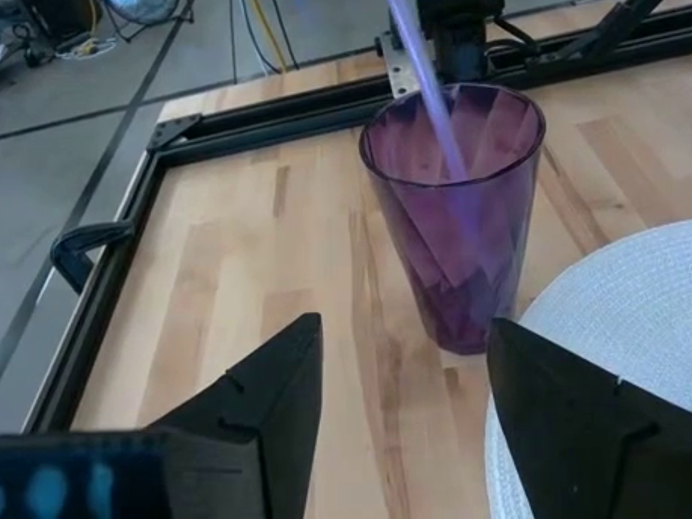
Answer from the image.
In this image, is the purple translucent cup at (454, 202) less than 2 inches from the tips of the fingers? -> no
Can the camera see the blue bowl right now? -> no
